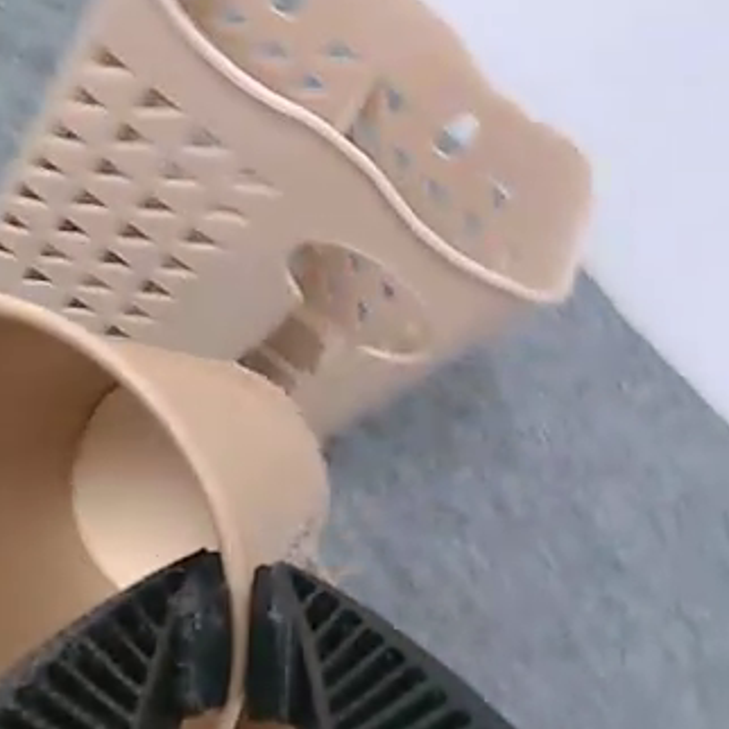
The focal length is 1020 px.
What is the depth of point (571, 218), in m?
0.298
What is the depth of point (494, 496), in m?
0.460
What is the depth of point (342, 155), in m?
0.252
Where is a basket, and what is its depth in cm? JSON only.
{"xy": [275, 175], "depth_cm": 26.4}
